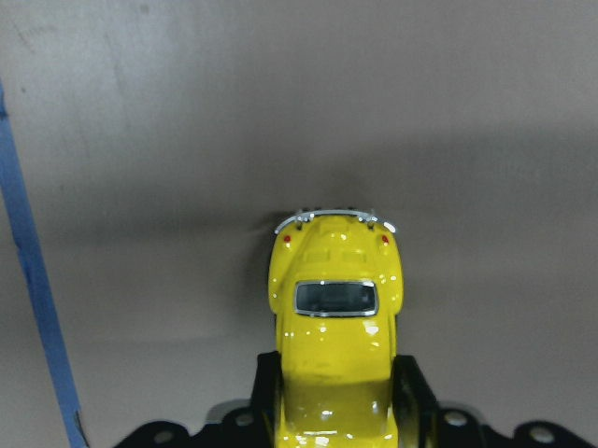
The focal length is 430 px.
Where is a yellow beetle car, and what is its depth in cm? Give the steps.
Pixel: (334, 279)
Edge pixels: (276, 329), (395, 329)
Span in the image = 395 - 276 = 119 px
Physical span ≈ 3.9 cm
Depth = focal length × physical span / span in the image = 430 × 3.9 / 119 = 14.1 cm
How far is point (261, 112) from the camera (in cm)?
15.2
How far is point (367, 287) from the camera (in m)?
0.14
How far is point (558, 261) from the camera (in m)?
0.16
